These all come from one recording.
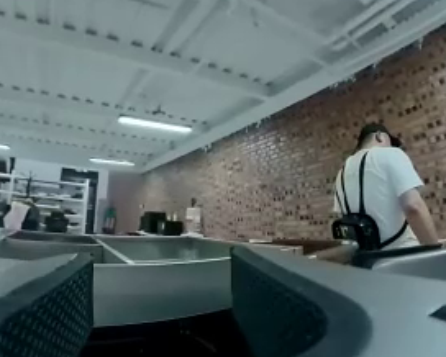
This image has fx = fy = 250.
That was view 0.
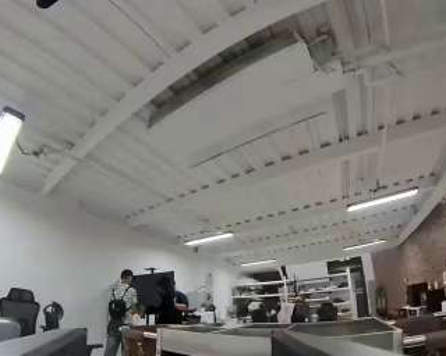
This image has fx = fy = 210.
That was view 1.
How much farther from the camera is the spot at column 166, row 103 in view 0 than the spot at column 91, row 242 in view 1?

2.2 feet

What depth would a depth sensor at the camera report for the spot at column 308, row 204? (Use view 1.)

About 13.6 feet

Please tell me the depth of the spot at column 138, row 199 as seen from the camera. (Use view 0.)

About 18.0 feet

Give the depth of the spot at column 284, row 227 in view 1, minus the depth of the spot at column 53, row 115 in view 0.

4.3 feet

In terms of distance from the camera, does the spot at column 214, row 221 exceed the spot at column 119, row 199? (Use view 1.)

Yes

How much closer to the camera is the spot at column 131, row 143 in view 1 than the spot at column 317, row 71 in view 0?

1.8 feet

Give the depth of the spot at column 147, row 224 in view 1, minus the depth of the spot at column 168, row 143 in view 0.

-2.4 feet

